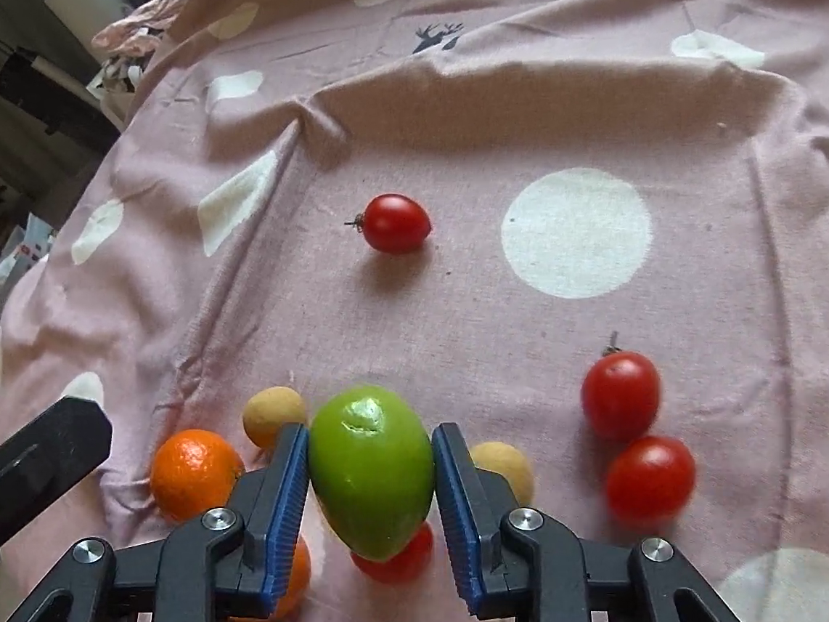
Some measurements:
From the viewpoint of someone standing in front of the camera but facing away from the lens, on which side, left or right, does the yellow-green fruit at [505, 459] sit relative to the green fruit at [372, 469]?
right

If you sort the green fruit at [372, 469] and the yellow-green fruit at [505, 459] by negative x ascending, which is at index 0, the green fruit at [372, 469] or the yellow-green fruit at [505, 459]?
the yellow-green fruit

